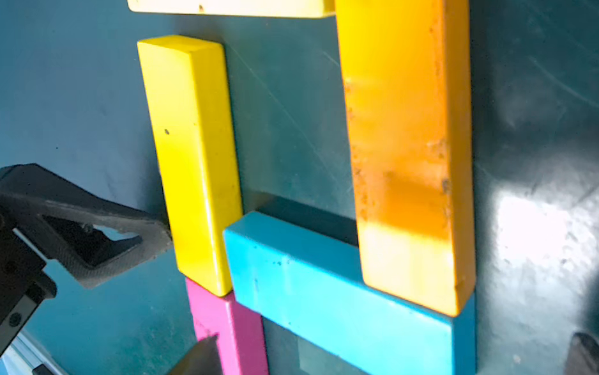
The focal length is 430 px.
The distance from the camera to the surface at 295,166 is 149 mm.
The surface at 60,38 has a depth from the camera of 239 mm.
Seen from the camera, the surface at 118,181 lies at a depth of 251 mm.
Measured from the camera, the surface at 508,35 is 84 mm away.
